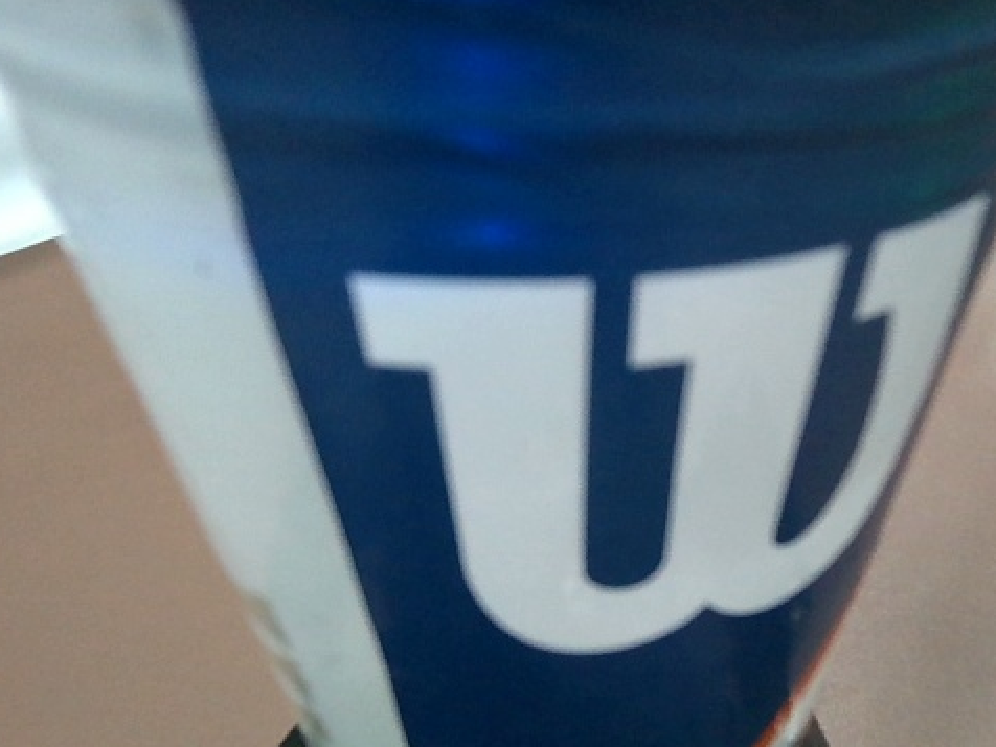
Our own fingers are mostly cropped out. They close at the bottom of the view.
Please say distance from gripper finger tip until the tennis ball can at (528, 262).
5.2 inches.
